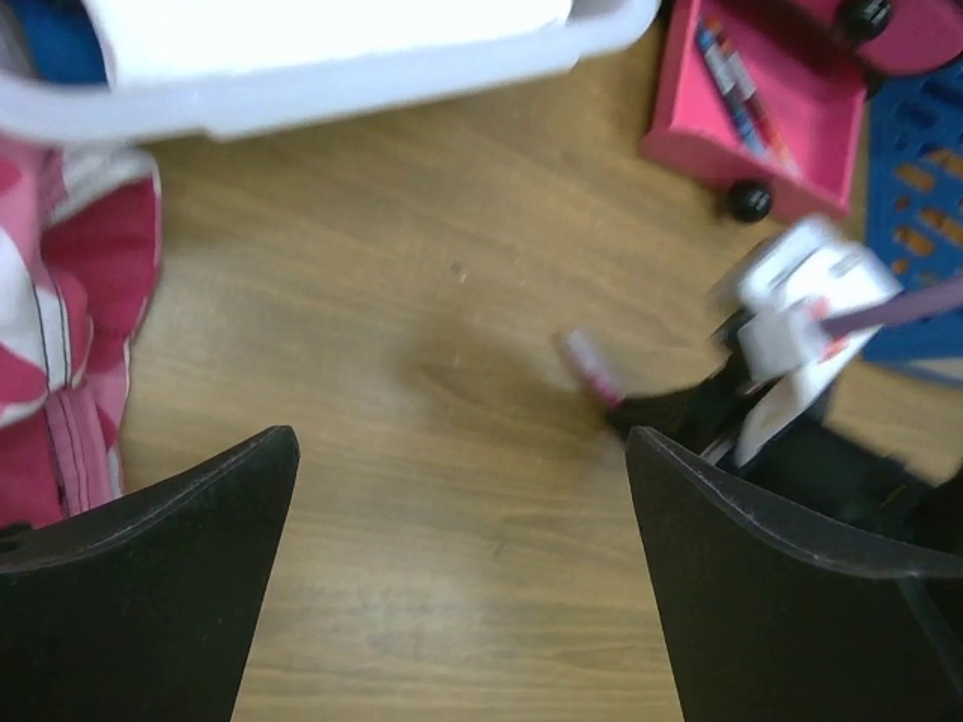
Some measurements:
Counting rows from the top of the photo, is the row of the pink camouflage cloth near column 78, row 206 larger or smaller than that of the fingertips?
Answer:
smaller
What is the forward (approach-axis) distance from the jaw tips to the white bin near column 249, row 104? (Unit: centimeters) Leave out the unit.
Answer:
9.2
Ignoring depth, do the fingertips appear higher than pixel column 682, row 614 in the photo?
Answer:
yes
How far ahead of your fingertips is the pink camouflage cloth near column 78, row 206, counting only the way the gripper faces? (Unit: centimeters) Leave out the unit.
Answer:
8.6
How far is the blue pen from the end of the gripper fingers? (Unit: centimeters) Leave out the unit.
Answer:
36.9
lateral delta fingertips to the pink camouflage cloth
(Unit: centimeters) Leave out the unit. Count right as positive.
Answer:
-13.0
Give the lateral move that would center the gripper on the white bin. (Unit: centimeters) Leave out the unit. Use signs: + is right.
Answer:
-6.4
